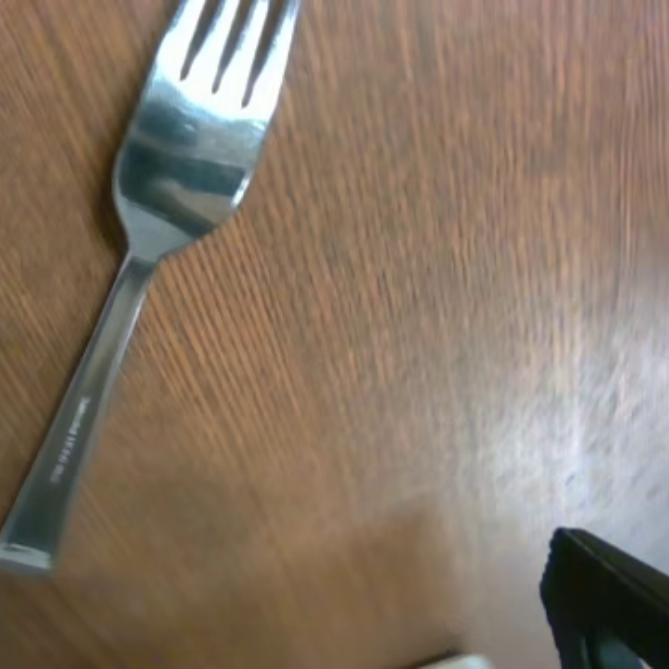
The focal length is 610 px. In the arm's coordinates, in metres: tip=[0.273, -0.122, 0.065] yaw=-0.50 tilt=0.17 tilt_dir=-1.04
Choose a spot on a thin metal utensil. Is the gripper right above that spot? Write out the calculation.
Thin metal utensil: at (197, 127)
Where the gripper would land: (212, 325)
Gap right in the picture ≈ -0.001 m
Gap up in the picture ≈ 0.052 m
Picture right, in the arm's axes = (cos(yaw), sin(yaw)) = (cos(-0.50), sin(-0.50)) = (0.878, -0.479)
Picture up, in the arm's axes = (-sin(yaw), cos(yaw)) = (0.479, 0.878)
Move = gap right · picture right + gap up · picture up = -0.001 · (0.878, -0.479) + 0.052 · (0.479, 0.878) = (0.024, 0.046) m
Goal = tip + move = (0.273, -0.122) + (0.024, 0.046) = (0.297, -0.076) m
Length of the move = √(0.024² + 0.046²) = 0.052 m
Lined up (within 0.02 m)? 0.052 ≥ 0.02, so no
